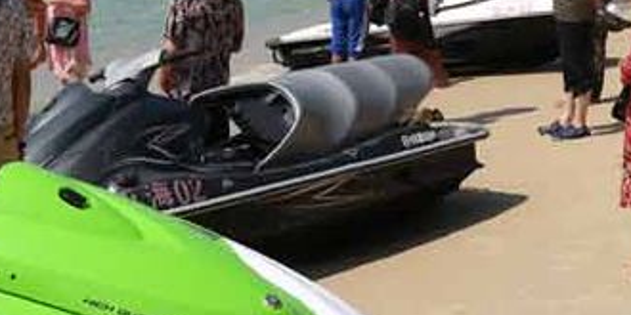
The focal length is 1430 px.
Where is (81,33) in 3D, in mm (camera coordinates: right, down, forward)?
(-1663, -886, 10246)

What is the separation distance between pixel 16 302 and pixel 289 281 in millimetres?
735

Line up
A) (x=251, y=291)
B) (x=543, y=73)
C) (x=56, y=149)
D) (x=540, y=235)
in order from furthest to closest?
1. (x=543, y=73)
2. (x=540, y=235)
3. (x=56, y=149)
4. (x=251, y=291)

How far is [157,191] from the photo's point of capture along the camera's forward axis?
630 centimetres

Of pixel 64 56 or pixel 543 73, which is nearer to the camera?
pixel 64 56

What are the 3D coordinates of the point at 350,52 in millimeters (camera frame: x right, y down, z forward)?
(286, -849, 11548)

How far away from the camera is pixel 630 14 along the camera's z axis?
1765cm

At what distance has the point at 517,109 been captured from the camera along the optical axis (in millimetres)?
11378

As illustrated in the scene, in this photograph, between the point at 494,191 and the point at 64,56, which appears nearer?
the point at 494,191

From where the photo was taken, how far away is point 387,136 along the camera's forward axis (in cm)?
739

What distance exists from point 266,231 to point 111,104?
0.97m

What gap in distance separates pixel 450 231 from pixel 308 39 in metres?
5.86

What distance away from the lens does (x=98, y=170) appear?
20.3 feet

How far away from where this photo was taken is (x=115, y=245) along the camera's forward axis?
10.00ft

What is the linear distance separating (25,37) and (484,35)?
798cm

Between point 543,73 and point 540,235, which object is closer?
point 540,235

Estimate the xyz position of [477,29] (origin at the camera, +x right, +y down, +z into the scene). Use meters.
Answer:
(1.51, -1.20, 13.34)

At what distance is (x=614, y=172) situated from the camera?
861 centimetres

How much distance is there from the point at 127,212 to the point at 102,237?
0.50 ft

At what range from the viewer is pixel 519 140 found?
998cm

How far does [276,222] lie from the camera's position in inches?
267

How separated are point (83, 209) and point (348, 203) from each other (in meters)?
4.05

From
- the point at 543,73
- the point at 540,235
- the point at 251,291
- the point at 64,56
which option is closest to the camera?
the point at 251,291
